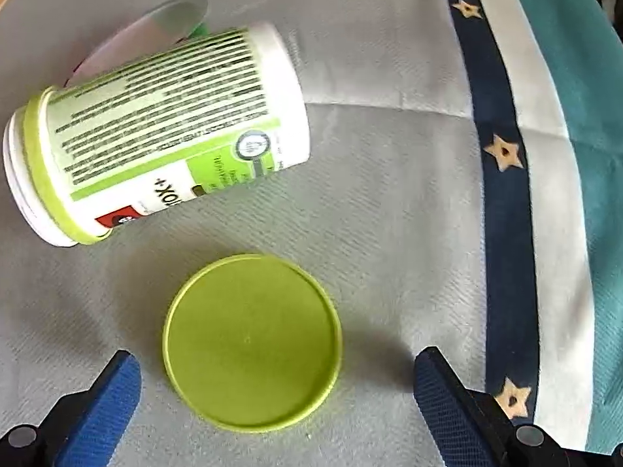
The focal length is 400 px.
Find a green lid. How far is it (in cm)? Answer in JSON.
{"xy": [253, 342], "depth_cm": 11.7}
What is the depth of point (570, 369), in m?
0.110
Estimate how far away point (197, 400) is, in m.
0.114
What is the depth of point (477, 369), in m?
0.115
